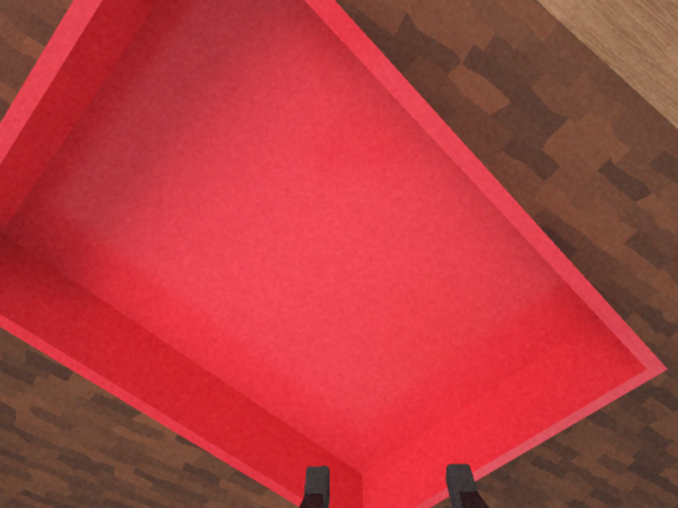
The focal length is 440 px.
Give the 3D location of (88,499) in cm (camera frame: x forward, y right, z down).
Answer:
(37.5, -21.5, 21.0)

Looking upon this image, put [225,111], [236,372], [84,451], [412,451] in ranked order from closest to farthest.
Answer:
[225,111] → [236,372] → [412,451] → [84,451]

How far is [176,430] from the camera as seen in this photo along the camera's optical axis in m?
0.263

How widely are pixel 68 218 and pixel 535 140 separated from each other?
26.6 centimetres

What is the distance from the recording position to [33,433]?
340mm

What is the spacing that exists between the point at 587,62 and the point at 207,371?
29.0cm

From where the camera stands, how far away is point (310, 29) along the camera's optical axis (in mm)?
209

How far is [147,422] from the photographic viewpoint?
333 millimetres

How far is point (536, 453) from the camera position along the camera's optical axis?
0.342m

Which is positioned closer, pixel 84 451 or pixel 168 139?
pixel 168 139

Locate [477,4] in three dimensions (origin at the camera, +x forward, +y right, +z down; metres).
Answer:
(0.206, 0.065, -0.117)

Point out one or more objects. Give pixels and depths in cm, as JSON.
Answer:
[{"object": "bin", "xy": [289, 253], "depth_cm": 26.3}]

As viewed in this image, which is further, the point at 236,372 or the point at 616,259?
the point at 236,372

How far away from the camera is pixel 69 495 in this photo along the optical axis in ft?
1.225

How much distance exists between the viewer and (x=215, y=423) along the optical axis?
0.279m

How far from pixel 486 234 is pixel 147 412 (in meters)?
0.223

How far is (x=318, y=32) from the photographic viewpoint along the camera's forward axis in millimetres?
210

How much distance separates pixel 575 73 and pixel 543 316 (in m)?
0.145
